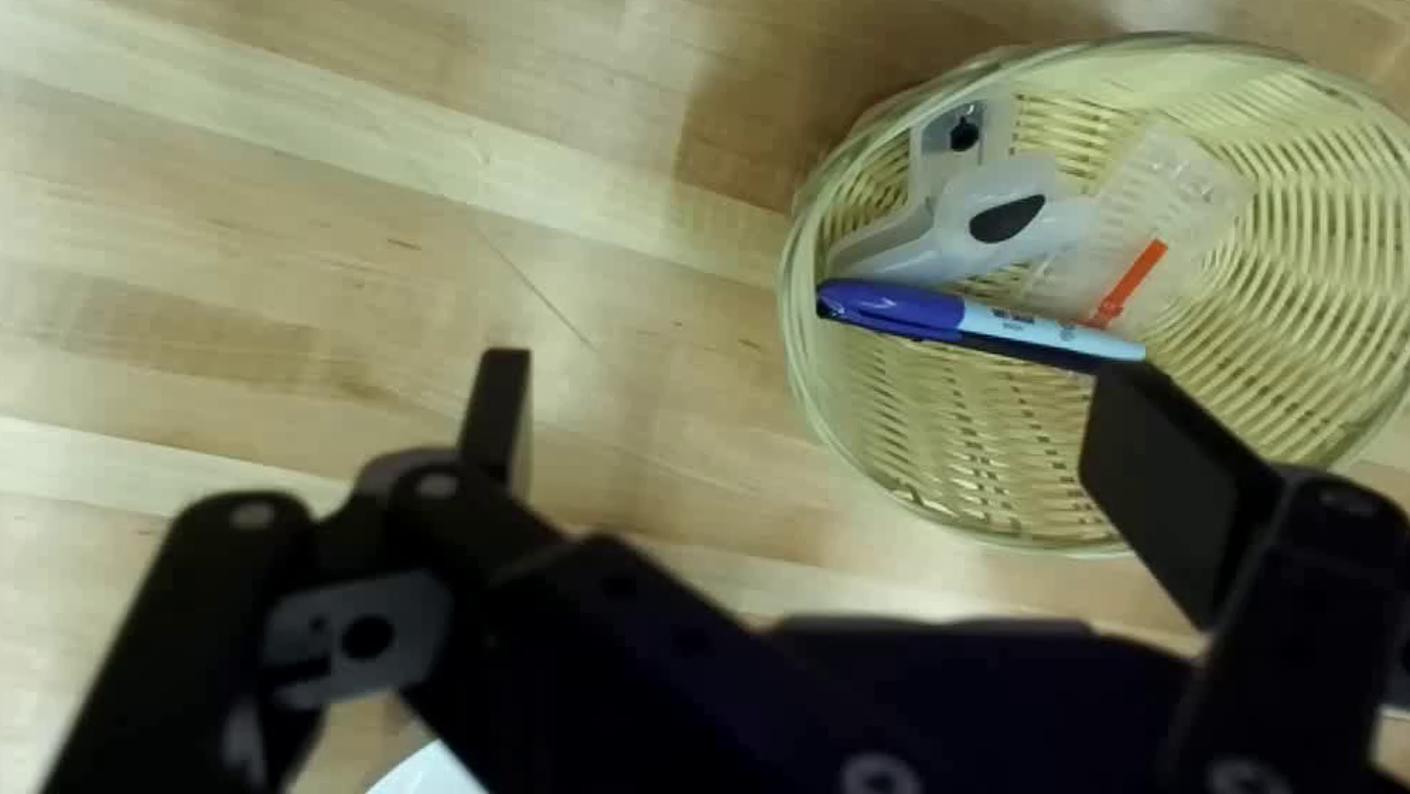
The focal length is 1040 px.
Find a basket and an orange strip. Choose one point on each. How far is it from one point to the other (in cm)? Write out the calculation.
Basket: pixel (1300, 343), depth ≈ 36.9 cm
Orange strip: pixel (1112, 303), depth ≈ 36.6 cm
Difference across the image ≈ 6.9 cm
Depth difference = 36.9 − 36.6 = 0.3 cm
Straight-line distance = √(difference across the image² + depth difference²) = √(6.9² + 0.3²) = 6.9 cm
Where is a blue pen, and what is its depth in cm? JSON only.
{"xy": [904, 310], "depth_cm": 32.2}
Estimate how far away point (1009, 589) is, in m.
0.437
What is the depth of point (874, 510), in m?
0.402
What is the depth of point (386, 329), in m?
0.326
